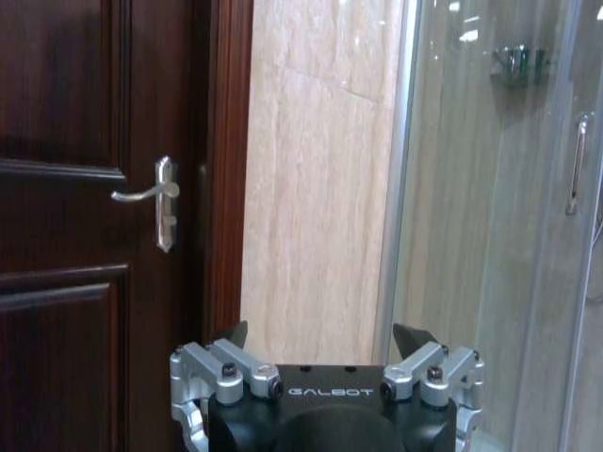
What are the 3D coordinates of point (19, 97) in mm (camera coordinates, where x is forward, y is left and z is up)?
(497, 460, 161)

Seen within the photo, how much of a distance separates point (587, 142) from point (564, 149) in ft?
0.116

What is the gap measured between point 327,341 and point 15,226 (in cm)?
69.0

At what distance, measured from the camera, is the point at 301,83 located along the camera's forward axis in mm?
704

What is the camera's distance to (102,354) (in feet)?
2.032

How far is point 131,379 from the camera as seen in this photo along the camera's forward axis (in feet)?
2.163

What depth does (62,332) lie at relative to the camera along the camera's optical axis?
575 millimetres

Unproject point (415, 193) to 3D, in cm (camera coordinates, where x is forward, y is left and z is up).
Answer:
(90.5, -32.7, 8.2)

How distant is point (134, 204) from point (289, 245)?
13.22 inches

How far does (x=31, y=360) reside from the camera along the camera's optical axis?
554mm

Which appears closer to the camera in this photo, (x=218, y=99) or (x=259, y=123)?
(x=218, y=99)

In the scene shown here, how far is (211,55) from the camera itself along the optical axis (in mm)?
588

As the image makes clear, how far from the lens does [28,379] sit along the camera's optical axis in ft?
1.824

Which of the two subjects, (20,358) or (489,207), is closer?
(20,358)

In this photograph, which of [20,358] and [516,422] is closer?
[20,358]

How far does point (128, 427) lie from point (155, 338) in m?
0.155

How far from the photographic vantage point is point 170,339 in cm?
69.4

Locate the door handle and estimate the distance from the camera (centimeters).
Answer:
(151, 192), 59.0 centimeters
